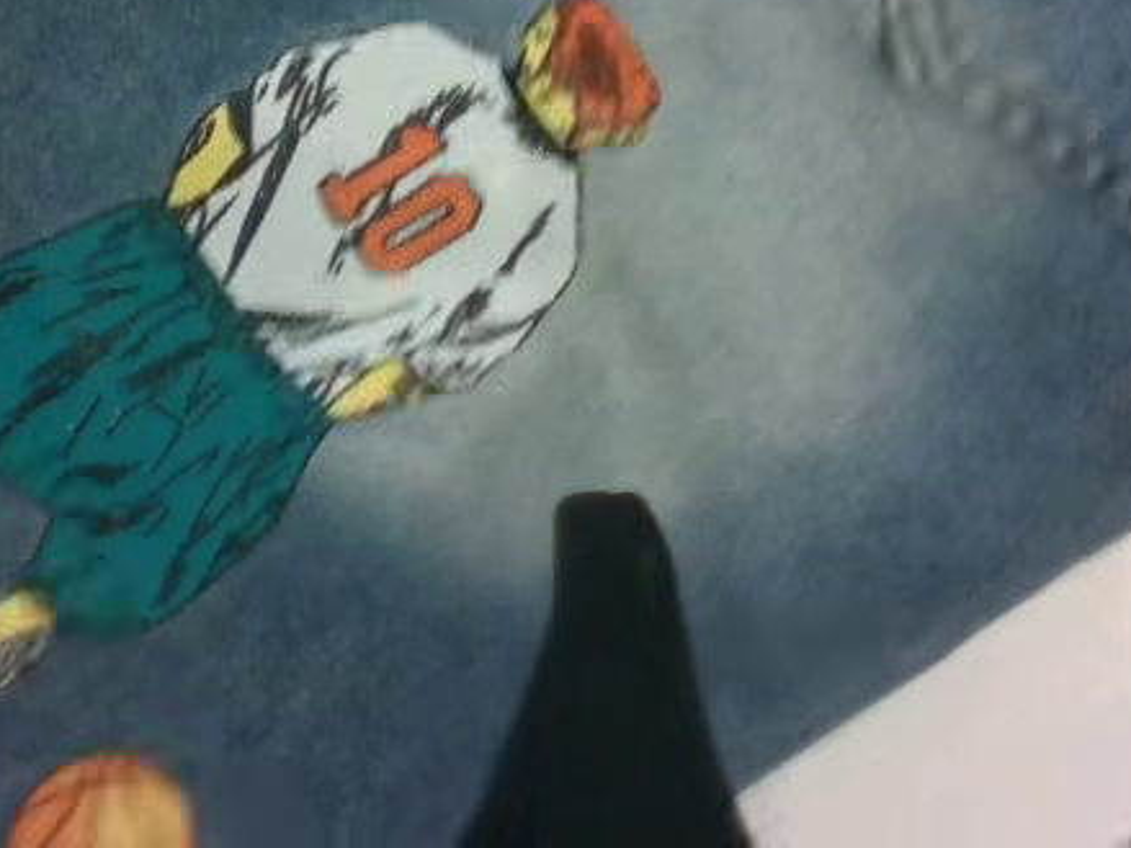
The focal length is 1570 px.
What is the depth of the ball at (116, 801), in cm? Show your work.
Real size ≈ 2.4 cm
Edges: (27, 801), (189, 801)
Apparent size = 189 − 27 = 162 px
Depth = focal length × real size ÷ apparent size = 1570 × 2.4 ÷ 162 = 23.3 cm
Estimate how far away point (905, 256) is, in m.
0.256
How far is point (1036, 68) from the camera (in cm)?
25.7
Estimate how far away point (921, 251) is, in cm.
25.6
